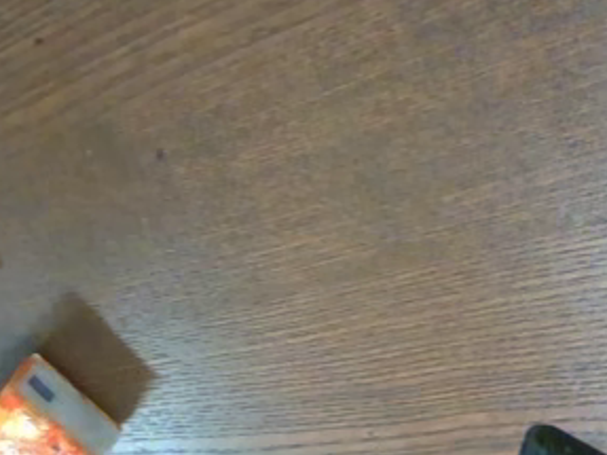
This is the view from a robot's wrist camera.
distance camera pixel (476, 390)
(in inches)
About 9.7 in.
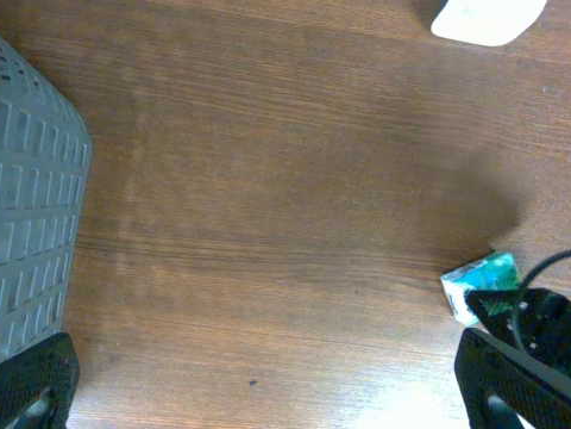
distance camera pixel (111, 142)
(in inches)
About 15.8 in.
